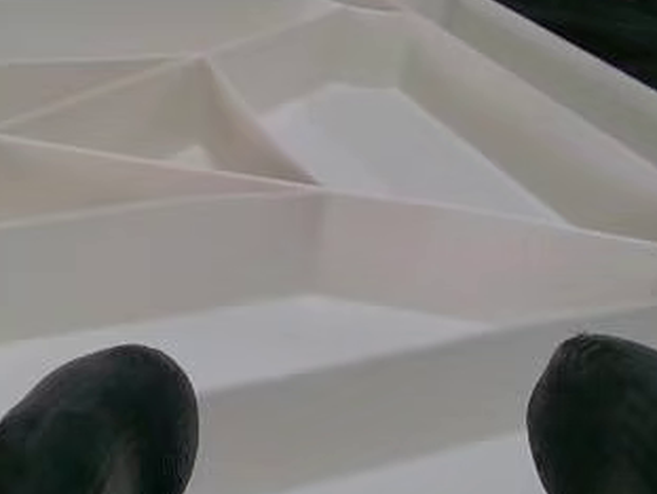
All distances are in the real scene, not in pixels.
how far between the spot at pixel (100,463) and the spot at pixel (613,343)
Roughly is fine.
Approximately 6 cm.
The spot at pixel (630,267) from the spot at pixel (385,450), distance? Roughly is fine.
~9 cm
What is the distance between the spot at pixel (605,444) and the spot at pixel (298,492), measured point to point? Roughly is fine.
Somewhere around 10 cm.
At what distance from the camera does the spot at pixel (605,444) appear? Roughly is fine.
It's 8 cm away.
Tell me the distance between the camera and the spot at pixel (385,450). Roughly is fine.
It's about 17 cm away.
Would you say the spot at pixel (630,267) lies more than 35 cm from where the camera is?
No
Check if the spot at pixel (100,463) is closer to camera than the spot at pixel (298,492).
Yes
